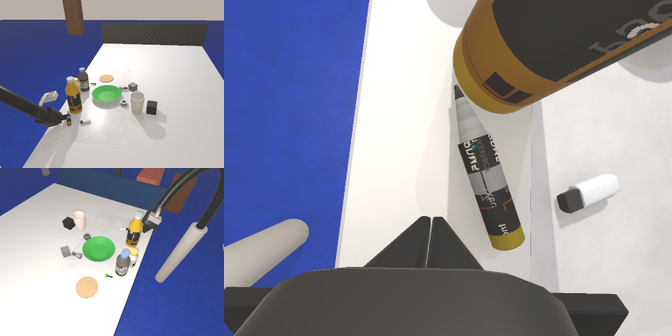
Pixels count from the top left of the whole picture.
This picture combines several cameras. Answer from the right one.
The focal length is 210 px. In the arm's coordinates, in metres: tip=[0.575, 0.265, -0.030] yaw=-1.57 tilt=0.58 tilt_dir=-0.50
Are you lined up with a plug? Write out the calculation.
Plug: pixel (588, 193)
Going straight down, the gripper lands at: (429, 219)
Error right in the picture ≈ 0.100 m
Error up in the picture ≈ 0.014 m
Picture right, in the arm's axes = (cos(yaw), sin(yaw)) = (cos(-1.57), sin(-1.57)) = (0.001, -1.000)
Picture up, in the arm's axes = (-sin(yaw), cos(yaw)) = (1.000, 0.001)
Move = error right × picture right + error up × picture up = 0.100 × (0.001, -1.000) + 0.014 × (1.000, 0.001) = (0.014, -0.100) m
New position = tip + move = (0.575, 0.265) + (0.014, -0.100) = (0.589, 0.165) m
Distance to move = √(0.014² + (-0.100)²) = 0.101 m
Lined up (within 0.02 m)? 0.101 ≥ 0.02, so no
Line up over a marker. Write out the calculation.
Marker: pixel (487, 178)
Going straight down, the gripper lands at: (429, 219)
Error right in the picture ≈ 0.026 m
Error up in the picture ≈ 0.022 m
Picture right, in the arm's axes = (cos(yaw), sin(yaw)) = (cos(-1.57), sin(-1.57)) = (0.001, -1.000)
Picture up, in the arm's axes = (-sin(yaw), cos(yaw)) = (1.000, 0.001)
Move = error right × picture right + error up × picture up = 0.026 × (0.001, -1.000) + 0.022 × (1.000, 0.001) = (0.022, -0.026) m
New position = tip + move = (0.575, 0.265) + (0.022, -0.026) = (0.597, 0.239) m
Distance to move = √(0.022² + (-0.026)²) = 0.034 m
Lined up before the move (within 0.02 m)? 0.034 ≥ 0.02, so no
